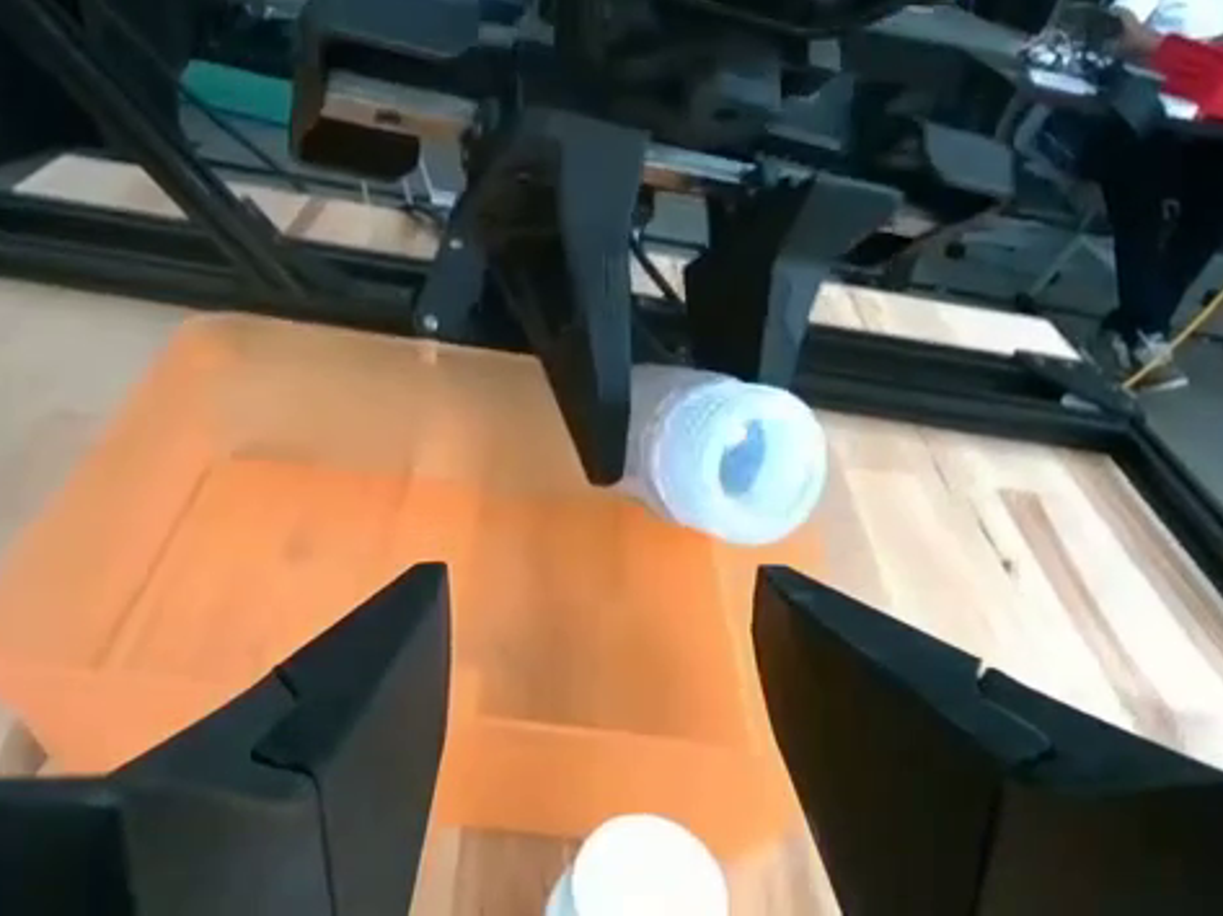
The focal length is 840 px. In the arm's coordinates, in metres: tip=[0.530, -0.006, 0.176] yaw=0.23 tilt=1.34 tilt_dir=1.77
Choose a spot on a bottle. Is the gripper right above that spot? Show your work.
Bottle: at (733, 464)
Spot straight below the gripper: below the picture
Error right in the picture ≈ 0.033 m
Error up in the picture ≈ 0.059 m
Picture right, in the arm's axes = (cos(yaw), sin(yaw)) = (cos(0.23), sin(0.23)) = (0.974, 0.228)
Picture up, in the arm's axes = (-sin(yaw), cos(yaw)) = (-0.228, 0.974)
Move = error right × picture right + error up × picture up = 0.033 × (0.974, 0.228) + 0.059 × (-0.228, 0.974) = (0.019, 0.065) m
Goal = tip + move = (0.530, -0.006) + (0.019, 0.065) = (0.549, 0.059) m
Distance to move = √(0.019² + 0.065²) = 0.068 m
Lined up (within 0.02 m)? 0.068 ≥ 0.02, so no
